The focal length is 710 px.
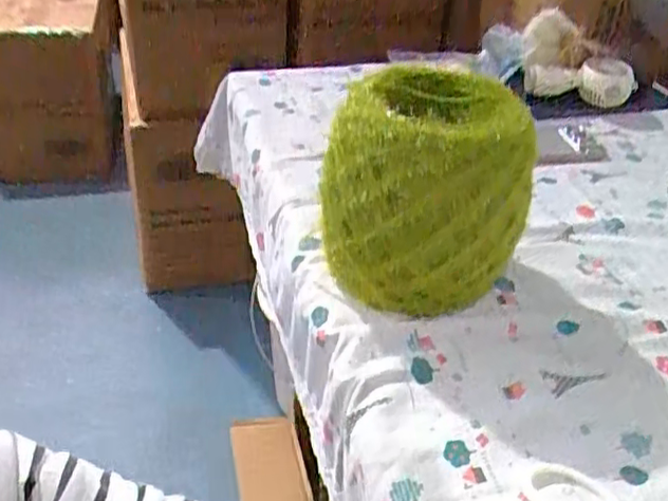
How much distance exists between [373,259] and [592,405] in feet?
0.607

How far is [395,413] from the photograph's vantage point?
19.08 inches

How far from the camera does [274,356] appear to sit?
1.602m

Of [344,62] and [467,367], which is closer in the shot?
[467,367]

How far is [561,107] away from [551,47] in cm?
7.5

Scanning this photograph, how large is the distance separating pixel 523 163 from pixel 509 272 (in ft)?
0.489

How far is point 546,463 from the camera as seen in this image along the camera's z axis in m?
0.454

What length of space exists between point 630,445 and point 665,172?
1.378 ft

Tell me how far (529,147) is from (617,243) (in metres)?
0.231

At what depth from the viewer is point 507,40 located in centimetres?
92.0

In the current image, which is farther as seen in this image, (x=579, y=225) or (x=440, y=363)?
(x=579, y=225)

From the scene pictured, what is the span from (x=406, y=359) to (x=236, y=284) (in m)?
1.145

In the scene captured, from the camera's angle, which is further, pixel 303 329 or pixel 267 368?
pixel 267 368

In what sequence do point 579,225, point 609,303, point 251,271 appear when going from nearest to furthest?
point 609,303 → point 579,225 → point 251,271

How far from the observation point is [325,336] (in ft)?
1.831

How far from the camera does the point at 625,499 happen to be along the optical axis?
0.439 m

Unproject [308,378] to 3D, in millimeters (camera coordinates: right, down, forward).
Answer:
(-23, 114, 632)

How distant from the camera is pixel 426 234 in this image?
0.501 meters

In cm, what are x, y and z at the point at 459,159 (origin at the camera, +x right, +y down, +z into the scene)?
(8.5, -6.2, 48.0)

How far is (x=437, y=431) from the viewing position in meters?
0.471

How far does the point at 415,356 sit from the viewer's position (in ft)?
1.715

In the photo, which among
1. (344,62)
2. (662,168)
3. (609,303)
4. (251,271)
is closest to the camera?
(609,303)

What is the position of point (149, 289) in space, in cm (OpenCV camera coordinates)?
(-48.1, 10.1, 185.4)
